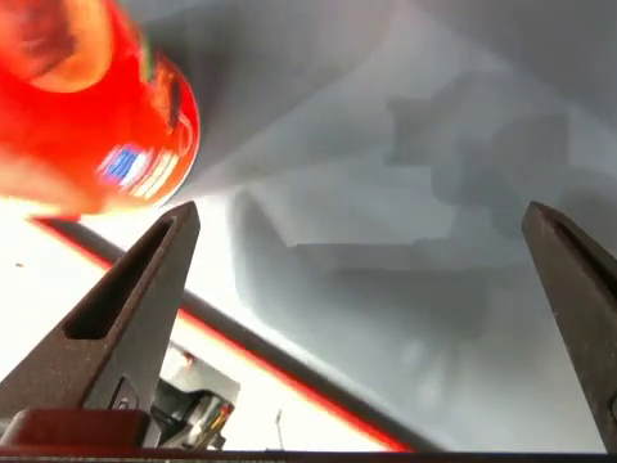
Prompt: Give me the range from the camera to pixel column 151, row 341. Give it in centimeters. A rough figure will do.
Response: approx. 9 cm

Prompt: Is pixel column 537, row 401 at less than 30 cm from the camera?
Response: yes

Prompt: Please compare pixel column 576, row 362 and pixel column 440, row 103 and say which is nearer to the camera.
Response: pixel column 576, row 362

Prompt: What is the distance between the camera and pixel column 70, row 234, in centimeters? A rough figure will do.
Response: approx. 16 cm

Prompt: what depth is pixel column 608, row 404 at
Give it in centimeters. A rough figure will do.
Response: approx. 8 cm

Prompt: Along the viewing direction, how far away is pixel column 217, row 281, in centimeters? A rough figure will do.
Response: approx. 16 cm

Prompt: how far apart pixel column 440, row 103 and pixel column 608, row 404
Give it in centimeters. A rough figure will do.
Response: approx. 11 cm

